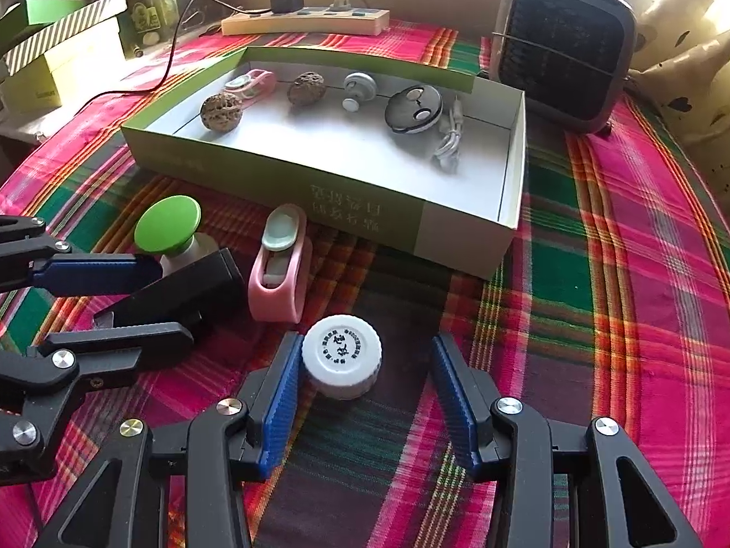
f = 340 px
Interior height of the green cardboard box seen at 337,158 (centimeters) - 3 cm
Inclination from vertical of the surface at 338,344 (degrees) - 85 degrees
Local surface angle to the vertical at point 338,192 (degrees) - 1 degree
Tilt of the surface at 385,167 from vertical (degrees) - 88 degrees
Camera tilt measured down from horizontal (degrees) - 55 degrees
